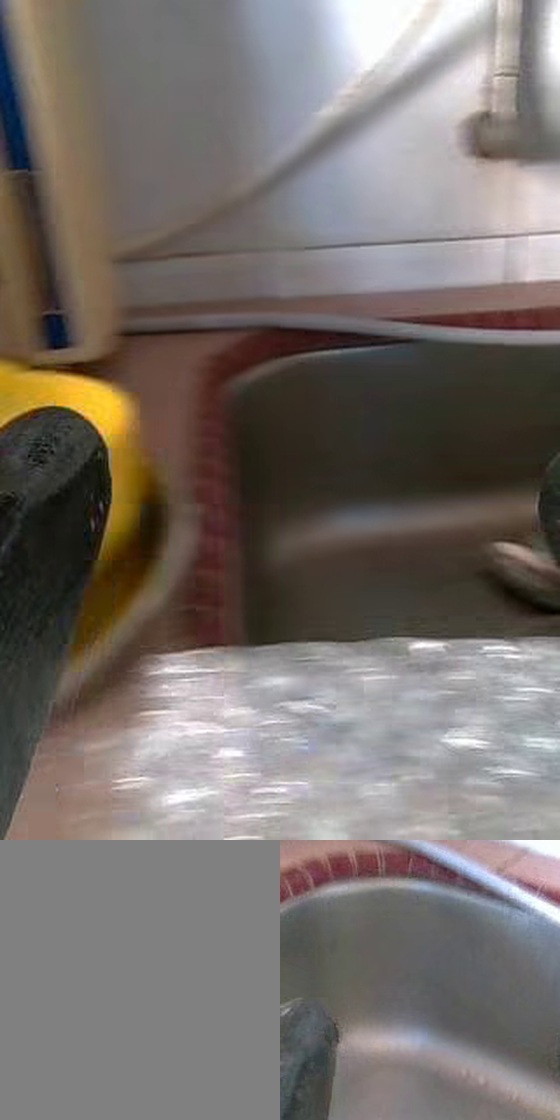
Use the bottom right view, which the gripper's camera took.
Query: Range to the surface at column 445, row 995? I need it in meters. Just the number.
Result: 0.370
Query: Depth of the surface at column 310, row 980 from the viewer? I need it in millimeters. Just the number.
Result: 341
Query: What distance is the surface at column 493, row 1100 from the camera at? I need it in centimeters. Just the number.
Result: 35.9
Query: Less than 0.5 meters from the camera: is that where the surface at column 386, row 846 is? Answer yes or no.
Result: Yes
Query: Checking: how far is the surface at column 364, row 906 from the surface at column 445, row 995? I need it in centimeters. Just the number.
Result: 8.8
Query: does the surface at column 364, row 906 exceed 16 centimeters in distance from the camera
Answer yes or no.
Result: Yes
